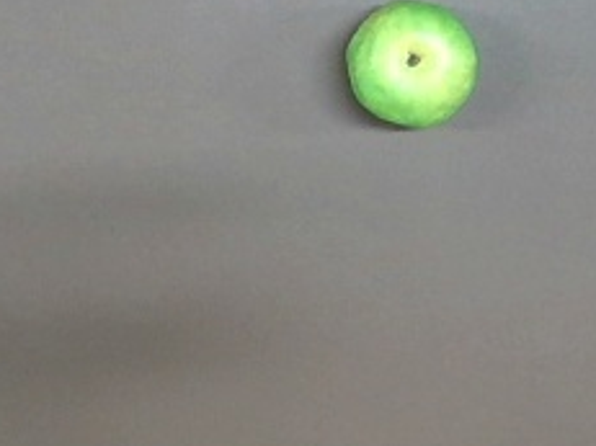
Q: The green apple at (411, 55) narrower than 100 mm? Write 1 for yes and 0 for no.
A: 1
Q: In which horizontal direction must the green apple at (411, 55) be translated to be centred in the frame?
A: left
